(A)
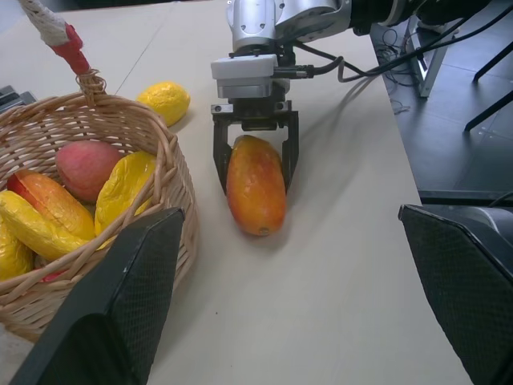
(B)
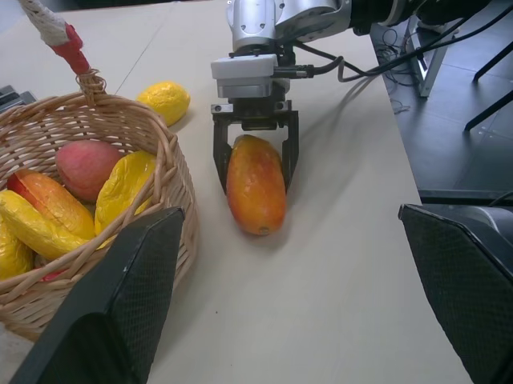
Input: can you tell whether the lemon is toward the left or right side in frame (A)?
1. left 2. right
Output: 1.
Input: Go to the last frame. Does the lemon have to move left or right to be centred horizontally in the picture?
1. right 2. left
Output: 1.
